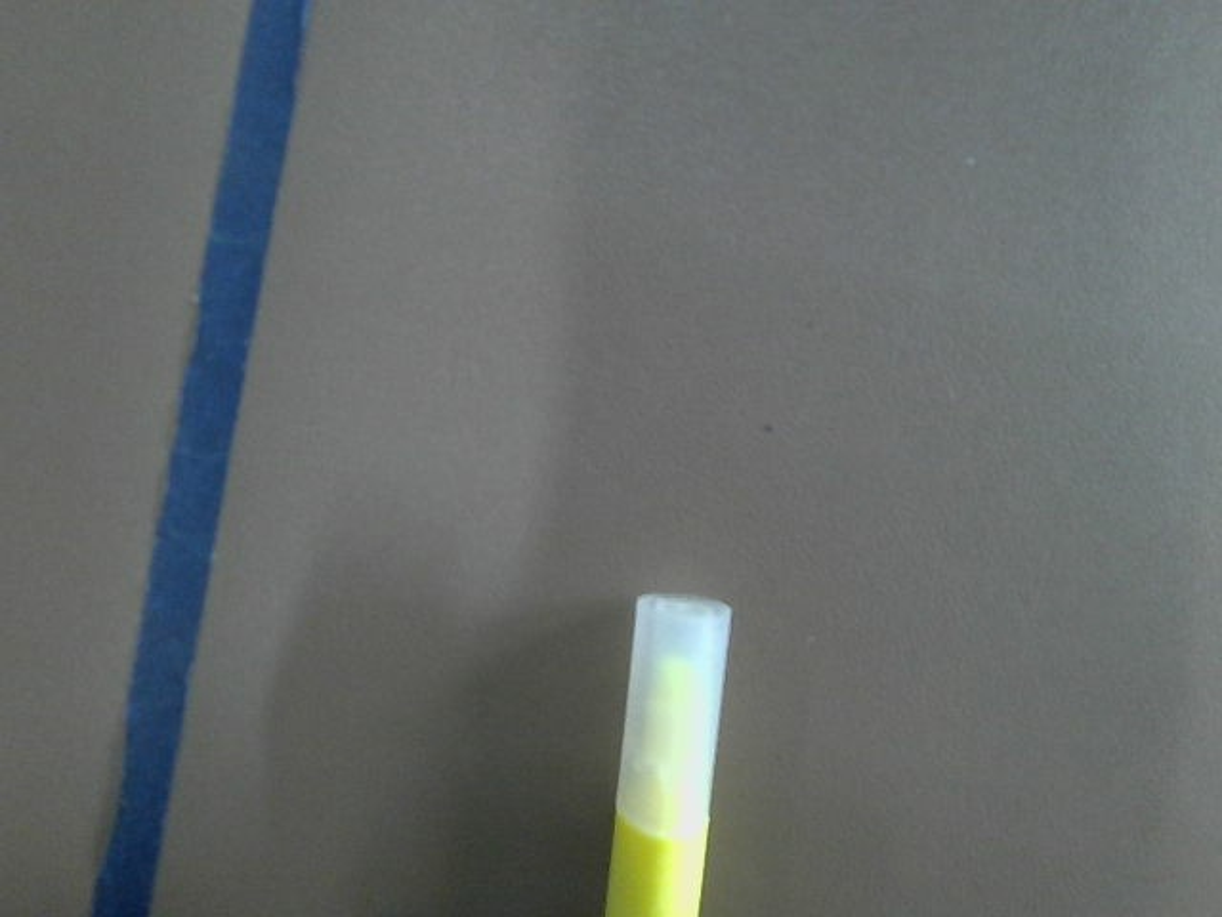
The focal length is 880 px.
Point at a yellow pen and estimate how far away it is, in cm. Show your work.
Location: (680, 639)
Edge pixels: (623, 753), (712, 762)
Size in the image = √((712 − 623)² + (762 − 753)²) = 89 px
Actual size ≈ 1.5 cm
Distance = focal length × actual size ÷ size in the image = 880 × 1.5 ÷ 89 = 14.8 cm
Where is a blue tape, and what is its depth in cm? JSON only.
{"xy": [180, 568], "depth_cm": 15.0}
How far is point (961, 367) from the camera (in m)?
0.151
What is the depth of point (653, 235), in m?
0.149
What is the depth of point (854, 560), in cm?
15.3
